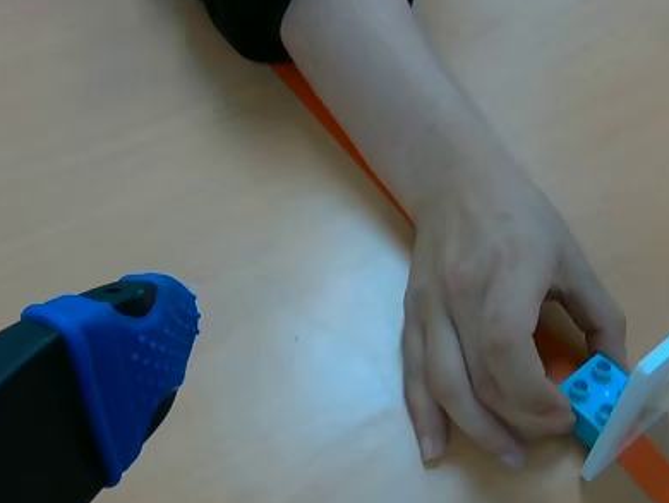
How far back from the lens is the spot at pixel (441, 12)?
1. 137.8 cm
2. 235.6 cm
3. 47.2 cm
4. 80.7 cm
3
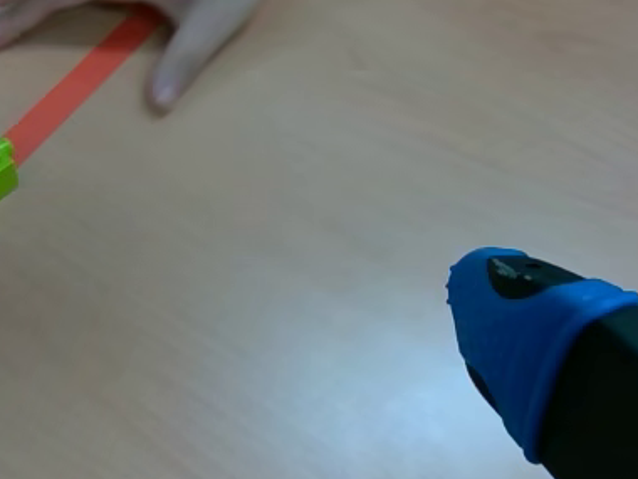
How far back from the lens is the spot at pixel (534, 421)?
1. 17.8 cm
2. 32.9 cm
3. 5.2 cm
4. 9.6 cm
4
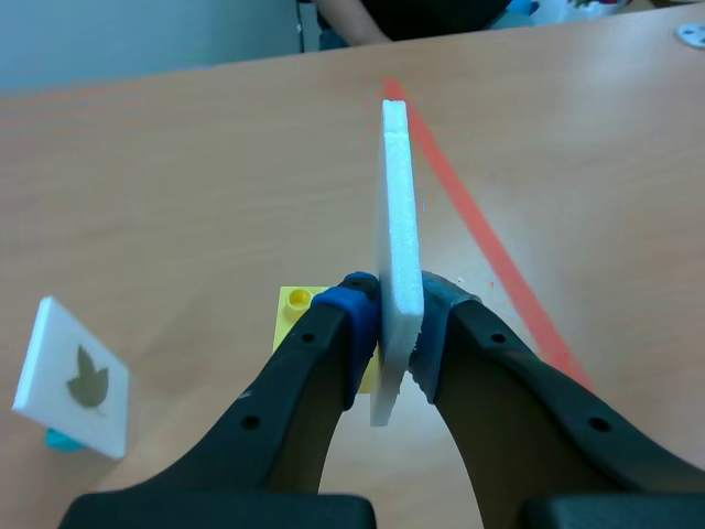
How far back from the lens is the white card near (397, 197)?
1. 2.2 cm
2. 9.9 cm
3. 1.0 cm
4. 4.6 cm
2
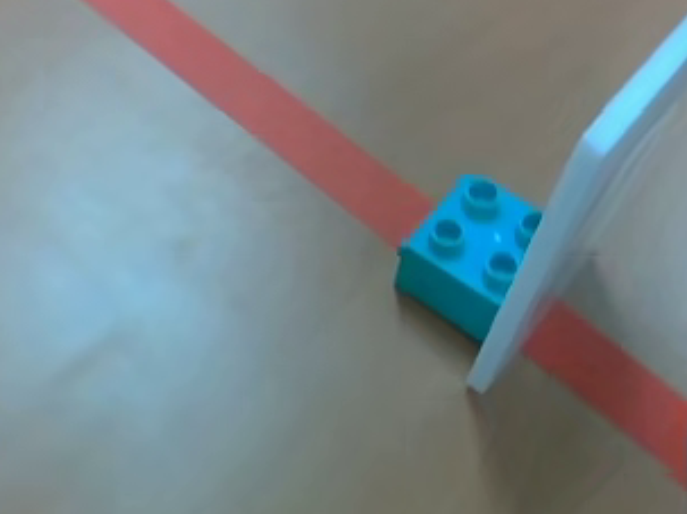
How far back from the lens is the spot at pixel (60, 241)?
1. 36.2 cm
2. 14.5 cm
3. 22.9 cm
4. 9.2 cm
3
